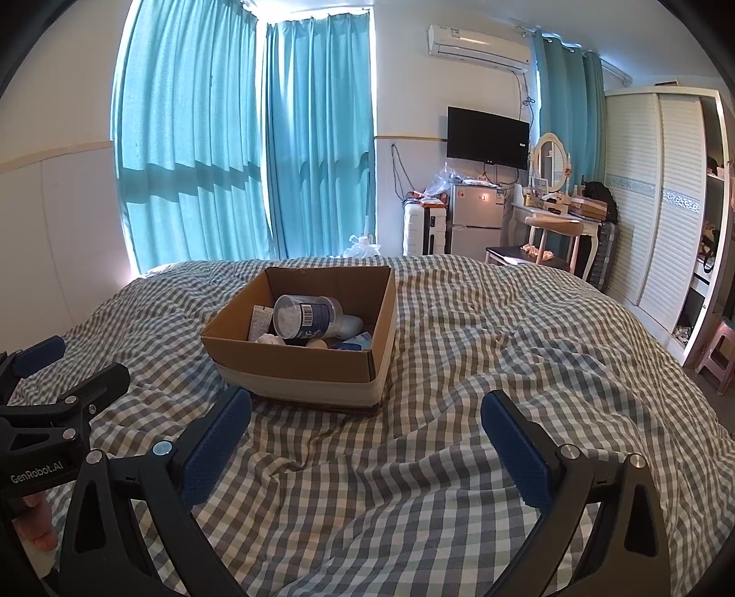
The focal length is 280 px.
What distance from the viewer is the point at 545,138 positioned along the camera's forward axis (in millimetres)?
1731

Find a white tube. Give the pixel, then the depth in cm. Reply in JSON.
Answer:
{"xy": [261, 323], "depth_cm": 40.9}

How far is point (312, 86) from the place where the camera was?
1.782m

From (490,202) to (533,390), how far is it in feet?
6.184

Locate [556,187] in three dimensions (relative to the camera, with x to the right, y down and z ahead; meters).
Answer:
(1.654, -1.062, 1.912)

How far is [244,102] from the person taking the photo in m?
1.501

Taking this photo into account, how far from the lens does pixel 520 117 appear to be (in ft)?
5.673

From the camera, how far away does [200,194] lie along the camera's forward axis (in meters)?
1.250

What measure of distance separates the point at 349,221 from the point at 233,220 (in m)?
1.048

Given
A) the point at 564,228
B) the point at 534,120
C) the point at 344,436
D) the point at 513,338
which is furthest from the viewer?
the point at 534,120

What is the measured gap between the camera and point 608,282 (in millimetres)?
1943

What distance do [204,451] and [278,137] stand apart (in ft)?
8.230

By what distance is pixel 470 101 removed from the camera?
5.657ft

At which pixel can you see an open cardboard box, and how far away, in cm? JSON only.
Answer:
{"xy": [294, 363], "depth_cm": 28.8}

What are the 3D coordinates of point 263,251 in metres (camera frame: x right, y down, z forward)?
(-0.836, -0.460, 2.141)

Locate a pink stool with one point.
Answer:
(709,357)

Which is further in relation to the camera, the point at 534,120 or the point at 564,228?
the point at 534,120

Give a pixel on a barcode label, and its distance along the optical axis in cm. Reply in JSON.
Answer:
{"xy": [306, 316], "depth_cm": 36.9}

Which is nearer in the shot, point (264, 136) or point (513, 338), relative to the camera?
point (513, 338)

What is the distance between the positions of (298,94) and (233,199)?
113.1 cm

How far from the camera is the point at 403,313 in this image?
19.67 inches
